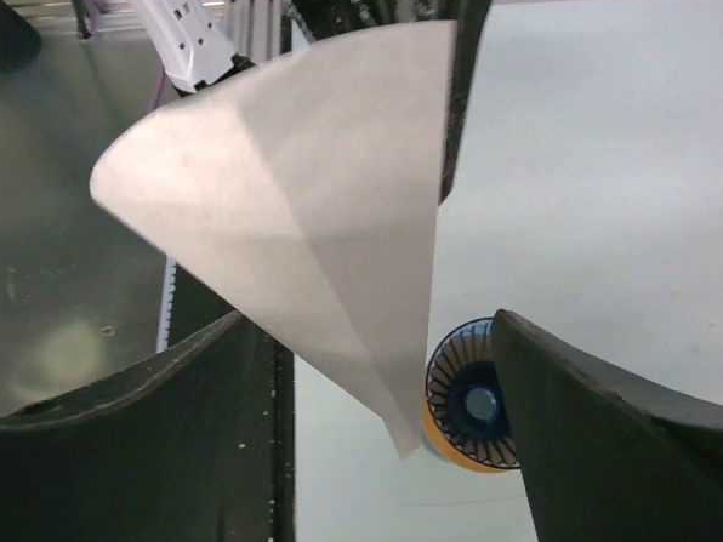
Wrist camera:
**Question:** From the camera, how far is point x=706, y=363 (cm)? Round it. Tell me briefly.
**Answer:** Point x=706, y=363 lies at roughly 49 cm from the camera.

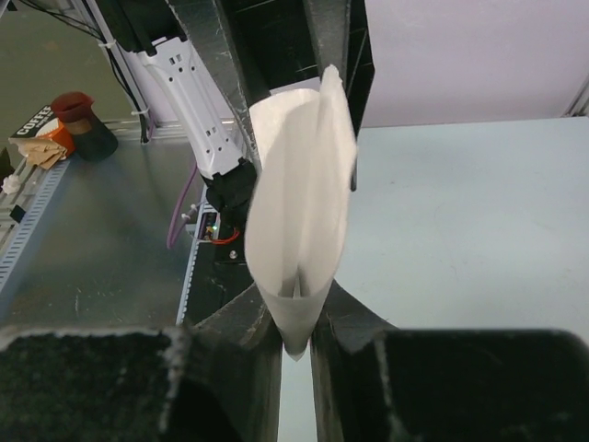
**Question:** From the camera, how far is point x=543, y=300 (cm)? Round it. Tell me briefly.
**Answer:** Point x=543, y=300 lies at roughly 56 cm from the camera.

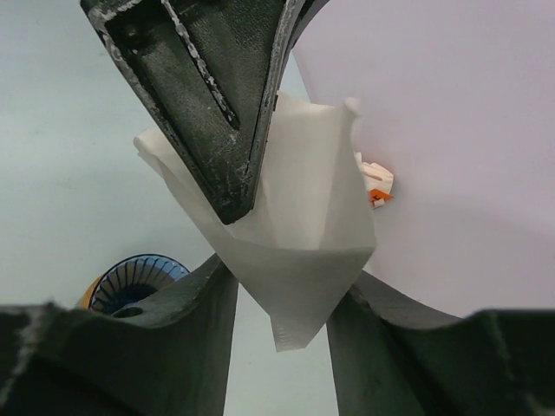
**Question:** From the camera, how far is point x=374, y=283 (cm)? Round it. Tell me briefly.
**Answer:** Point x=374, y=283 lies at roughly 10 cm from the camera.

